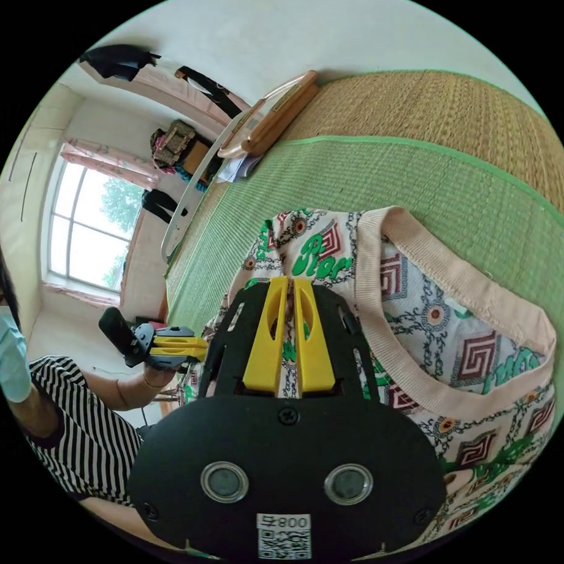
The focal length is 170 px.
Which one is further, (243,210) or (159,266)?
(159,266)

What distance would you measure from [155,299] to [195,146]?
3.224m

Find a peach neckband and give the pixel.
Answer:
(458, 279)

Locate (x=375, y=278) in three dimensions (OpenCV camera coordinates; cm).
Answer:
(8.7, -0.3, 14.6)

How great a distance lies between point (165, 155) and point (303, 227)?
2.346 meters

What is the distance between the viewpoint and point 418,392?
94 millimetres

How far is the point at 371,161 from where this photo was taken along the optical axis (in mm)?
175

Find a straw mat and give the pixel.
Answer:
(458, 113)

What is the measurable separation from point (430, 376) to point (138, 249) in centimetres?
386.6

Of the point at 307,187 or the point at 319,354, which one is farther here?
the point at 307,187

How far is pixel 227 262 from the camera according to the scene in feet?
1.270

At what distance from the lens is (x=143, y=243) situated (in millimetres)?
2601

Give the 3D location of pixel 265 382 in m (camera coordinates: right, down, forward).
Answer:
(-0.007, 0.038, 0.059)

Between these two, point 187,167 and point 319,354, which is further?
point 187,167

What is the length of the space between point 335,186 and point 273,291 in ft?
0.636

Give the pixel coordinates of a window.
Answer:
(84,224)

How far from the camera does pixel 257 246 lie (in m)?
0.289

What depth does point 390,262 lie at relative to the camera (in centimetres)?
14.0

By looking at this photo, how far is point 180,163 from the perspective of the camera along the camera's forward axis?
1.682m

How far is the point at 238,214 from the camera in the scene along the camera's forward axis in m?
0.412
